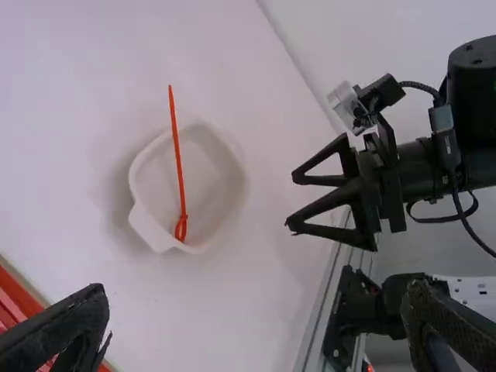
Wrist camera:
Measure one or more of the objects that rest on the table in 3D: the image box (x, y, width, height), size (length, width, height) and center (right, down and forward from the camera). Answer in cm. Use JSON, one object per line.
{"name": "white bowl", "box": [129, 119, 117, 134], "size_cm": [20.9, 14.8, 4.2], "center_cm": [-8.1, 0.5, 40.9]}

